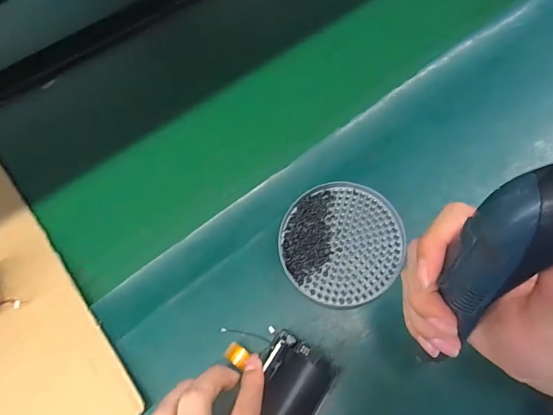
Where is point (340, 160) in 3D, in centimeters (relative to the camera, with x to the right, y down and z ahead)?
(6.7, -4.9, 40.0)

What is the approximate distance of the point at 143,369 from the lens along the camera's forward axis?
14.32 inches

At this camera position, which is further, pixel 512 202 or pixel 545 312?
pixel 545 312

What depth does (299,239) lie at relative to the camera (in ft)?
1.226

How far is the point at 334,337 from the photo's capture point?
356 millimetres

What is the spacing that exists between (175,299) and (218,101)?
0.222 m

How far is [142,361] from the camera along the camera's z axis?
0.366m

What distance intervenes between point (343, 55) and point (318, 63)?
31 millimetres

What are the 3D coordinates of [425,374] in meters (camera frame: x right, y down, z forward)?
(0.120, 0.132, 0.316)

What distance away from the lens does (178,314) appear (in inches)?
14.83

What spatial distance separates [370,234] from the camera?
372mm

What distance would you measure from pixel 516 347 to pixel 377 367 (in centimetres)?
13.9

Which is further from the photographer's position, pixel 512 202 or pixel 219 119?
pixel 219 119

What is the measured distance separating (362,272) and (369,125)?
0.154 metres

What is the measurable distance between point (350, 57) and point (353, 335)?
30.7 centimetres

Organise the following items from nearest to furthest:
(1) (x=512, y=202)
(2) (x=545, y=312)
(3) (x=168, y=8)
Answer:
(1) (x=512, y=202) < (2) (x=545, y=312) < (3) (x=168, y=8)

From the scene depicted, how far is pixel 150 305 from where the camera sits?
38.4cm

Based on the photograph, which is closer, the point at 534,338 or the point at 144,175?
the point at 534,338

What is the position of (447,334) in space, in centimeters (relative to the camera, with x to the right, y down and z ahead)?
(10.0, 7.3, 22.5)

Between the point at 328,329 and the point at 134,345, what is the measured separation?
16.7cm

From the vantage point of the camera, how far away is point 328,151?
39.9 centimetres

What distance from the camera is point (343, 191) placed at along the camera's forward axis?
1.273 ft

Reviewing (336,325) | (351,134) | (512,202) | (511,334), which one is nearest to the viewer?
(512,202)
